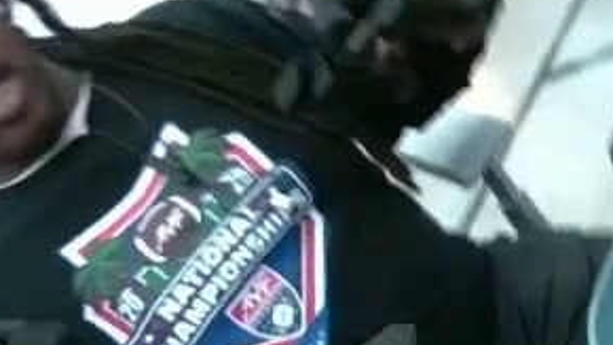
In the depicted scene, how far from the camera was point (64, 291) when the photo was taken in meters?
0.671

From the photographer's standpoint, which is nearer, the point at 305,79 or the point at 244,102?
the point at 305,79

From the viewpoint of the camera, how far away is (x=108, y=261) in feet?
2.221

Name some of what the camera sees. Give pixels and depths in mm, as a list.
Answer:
- dark printed shirt [197, 274]: 676 mm

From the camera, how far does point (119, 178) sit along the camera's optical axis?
0.702 m

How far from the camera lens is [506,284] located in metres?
0.758

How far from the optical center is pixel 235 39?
29.77 inches

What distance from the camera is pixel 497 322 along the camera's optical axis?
73.4 centimetres

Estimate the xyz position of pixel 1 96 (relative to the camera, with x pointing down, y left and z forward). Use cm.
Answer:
(-6.1, 24.8, 64.3)

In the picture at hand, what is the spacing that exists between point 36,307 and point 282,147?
0.268 m

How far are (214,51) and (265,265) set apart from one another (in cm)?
22.7

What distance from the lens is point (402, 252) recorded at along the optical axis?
721 mm

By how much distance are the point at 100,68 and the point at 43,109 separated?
83 mm

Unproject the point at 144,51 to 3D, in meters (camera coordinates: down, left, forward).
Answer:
(-0.118, 0.154, 0.741)

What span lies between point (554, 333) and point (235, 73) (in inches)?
16.93

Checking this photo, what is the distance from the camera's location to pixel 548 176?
2.073 metres
